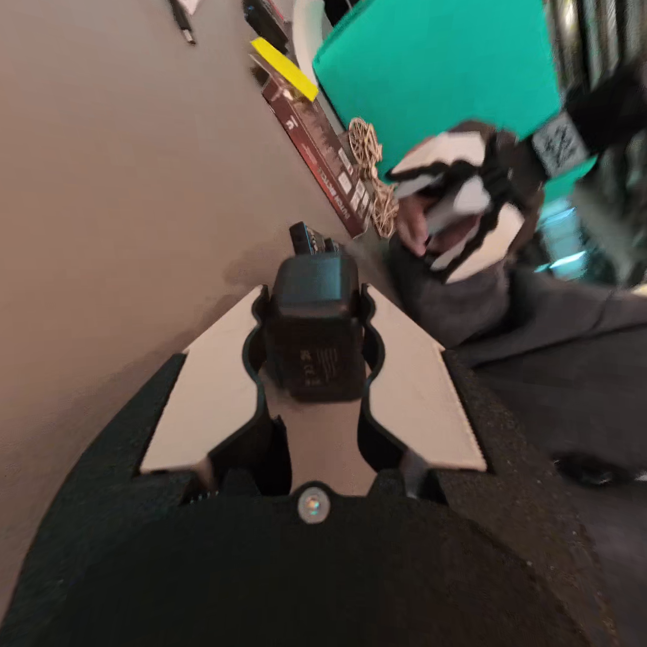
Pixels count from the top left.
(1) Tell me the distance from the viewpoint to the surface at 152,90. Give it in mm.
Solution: approximately 173 millimetres
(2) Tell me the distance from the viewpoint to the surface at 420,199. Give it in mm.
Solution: approximately 267 millimetres
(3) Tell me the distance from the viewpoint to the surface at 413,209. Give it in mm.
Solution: approximately 276 millimetres
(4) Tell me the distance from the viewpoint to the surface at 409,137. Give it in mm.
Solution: approximately 456 millimetres
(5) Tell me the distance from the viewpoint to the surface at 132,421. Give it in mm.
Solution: approximately 70 millimetres
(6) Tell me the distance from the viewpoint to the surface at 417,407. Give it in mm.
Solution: approximately 76 millimetres
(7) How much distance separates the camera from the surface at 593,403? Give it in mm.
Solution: approximately 336 millimetres
